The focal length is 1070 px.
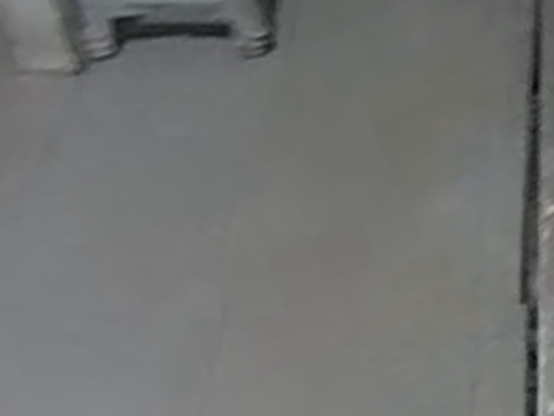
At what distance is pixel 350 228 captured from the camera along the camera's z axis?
201.5 centimetres

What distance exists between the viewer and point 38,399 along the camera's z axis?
221.7 centimetres

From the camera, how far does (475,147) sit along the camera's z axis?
188.7 centimetres

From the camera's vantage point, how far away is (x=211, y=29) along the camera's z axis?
79.57 inches

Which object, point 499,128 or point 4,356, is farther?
point 4,356

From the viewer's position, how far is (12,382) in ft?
7.274

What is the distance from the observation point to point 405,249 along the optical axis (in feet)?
6.571

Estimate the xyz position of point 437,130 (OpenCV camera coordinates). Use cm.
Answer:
(28.8, -14.0, 191.0)

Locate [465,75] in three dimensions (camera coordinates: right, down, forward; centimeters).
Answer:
(33.9, -23.9, 190.7)

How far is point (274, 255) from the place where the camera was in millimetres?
2066

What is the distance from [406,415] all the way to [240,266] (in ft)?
2.017

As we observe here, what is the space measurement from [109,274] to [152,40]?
0.467m

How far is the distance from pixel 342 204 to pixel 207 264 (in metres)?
0.299

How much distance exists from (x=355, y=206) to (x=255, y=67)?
12.86 inches

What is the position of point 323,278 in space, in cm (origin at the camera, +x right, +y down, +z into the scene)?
(9.0, 13.6, 207.2)

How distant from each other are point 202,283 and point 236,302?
0.251 feet

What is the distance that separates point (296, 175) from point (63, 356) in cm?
60.9

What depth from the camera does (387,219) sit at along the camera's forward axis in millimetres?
1998

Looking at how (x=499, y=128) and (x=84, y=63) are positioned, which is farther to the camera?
(x=84, y=63)

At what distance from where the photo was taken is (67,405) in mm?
2185
